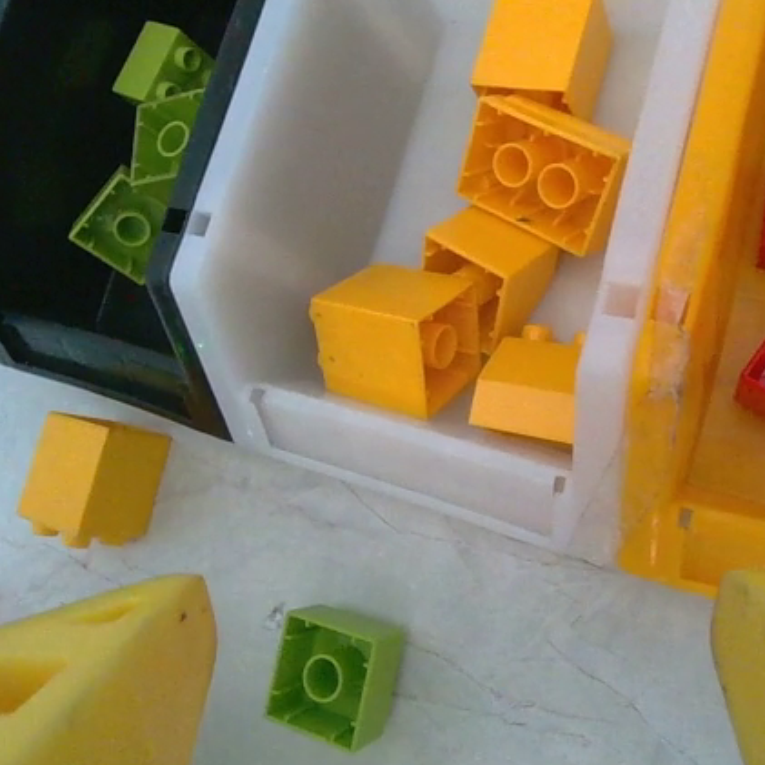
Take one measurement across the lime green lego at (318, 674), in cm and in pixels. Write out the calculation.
True size ≈ 3.5 cm
Opposite edges: (277, 665), (393, 690)
Size in the image = sqrt((393 - 277)^2 + (690 - 665)^2) = 119 px
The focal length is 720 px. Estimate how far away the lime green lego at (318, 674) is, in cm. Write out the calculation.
Distance = focal length * true size / size in the image = 720 * 3.5 / 119 = 21.2 cm
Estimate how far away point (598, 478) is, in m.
0.157
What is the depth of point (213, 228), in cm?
18.6
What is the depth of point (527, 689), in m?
0.206
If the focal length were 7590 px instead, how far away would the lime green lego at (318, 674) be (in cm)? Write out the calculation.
Distance = focal length * true size / size in the image = 7590 * 3.5 / 119 = 223.2 cm
